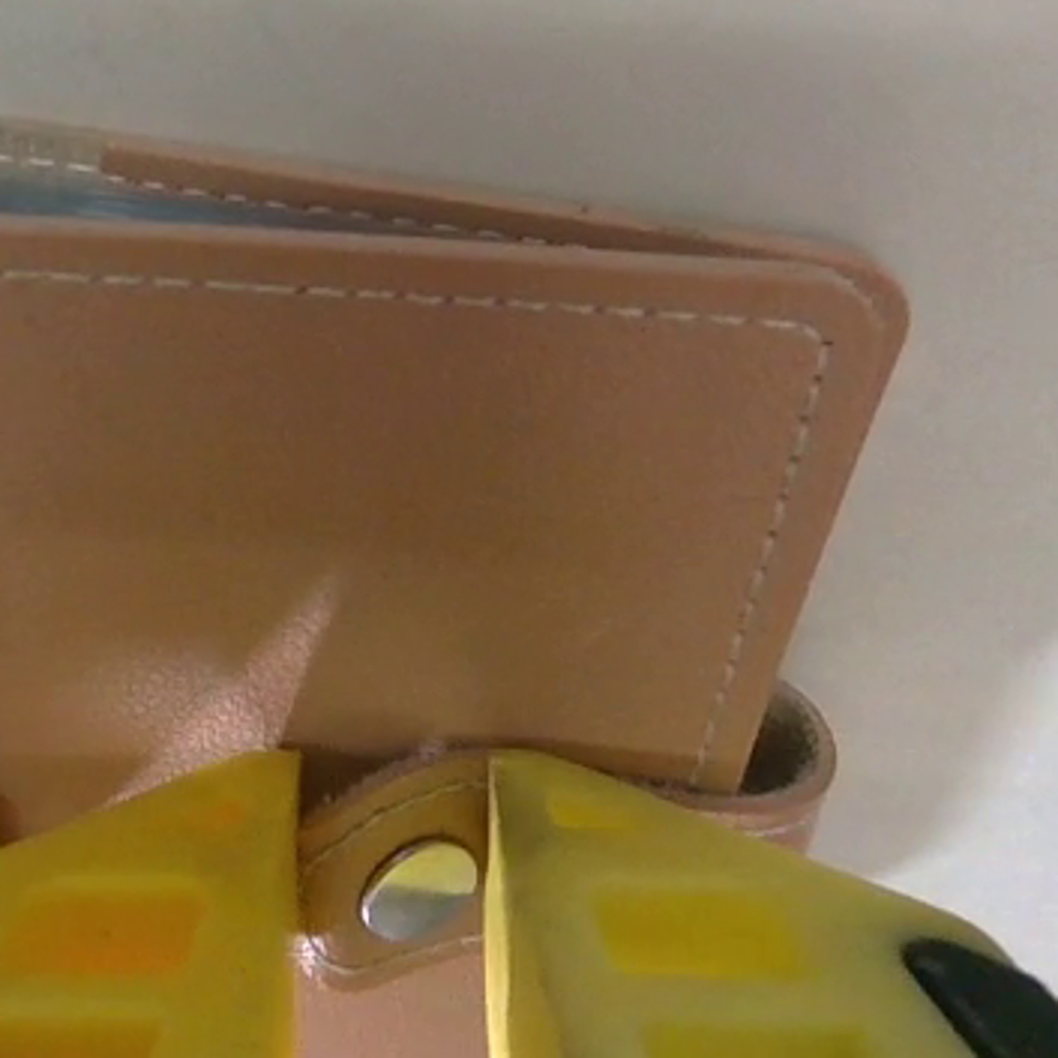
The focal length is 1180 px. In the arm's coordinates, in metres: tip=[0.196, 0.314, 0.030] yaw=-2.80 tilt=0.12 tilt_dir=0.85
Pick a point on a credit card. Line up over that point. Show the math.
Credit card: pixel (31, 190)
Going straight down, the gripper lands at: (400, 813)
Error right in the picture ≈ -0.027 m
Error up in the picture ≈ 0.048 m
Picture right, in the arm's axes = (cos(yaw), sin(yaw)) = (cos(-2.80), sin(-2.80)) = (-0.942, -0.335)
Picture up, in the arm's axes = (-sin(yaw), cos(yaw)) = (0.335, -0.942)
Move = error right × picture right + error up × picture up = -0.027 × (-0.942, -0.335) + 0.048 × (0.335, -0.942) = (0.042, -0.036) m
Target = tip + move = (0.196, 0.314) + (0.042, -0.036) = (0.238, 0.278) m
Length of the move = √(0.042² + (-0.036)²) = 0.055 m
Lined up to begin with (within 0.02 m)? 0.055 ≥ 0.02, so no
